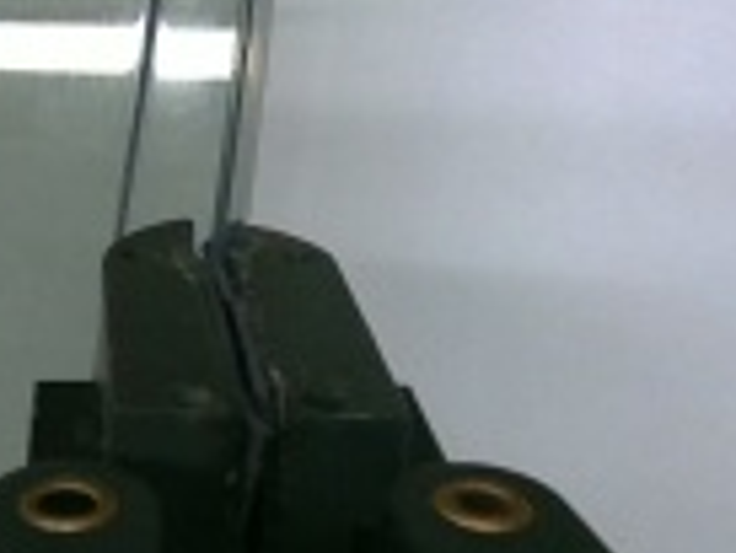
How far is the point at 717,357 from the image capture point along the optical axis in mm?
149

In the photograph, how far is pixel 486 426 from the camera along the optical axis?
0.479 ft

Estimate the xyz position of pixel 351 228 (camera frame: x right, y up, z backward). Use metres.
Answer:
(-0.003, 0.007, -0.159)

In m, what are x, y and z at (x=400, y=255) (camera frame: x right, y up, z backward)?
(0.003, 0.003, -0.157)

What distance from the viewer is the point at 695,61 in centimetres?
16.9

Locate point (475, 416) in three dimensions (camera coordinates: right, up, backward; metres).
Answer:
(0.012, -0.017, -0.147)

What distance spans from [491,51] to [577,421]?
5.5 centimetres

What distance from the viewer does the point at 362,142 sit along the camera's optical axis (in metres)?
0.17

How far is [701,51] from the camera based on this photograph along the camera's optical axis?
169 mm

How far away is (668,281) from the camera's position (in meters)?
0.15

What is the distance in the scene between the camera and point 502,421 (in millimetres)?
146

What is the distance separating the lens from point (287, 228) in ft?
0.52

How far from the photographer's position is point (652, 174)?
16.1cm
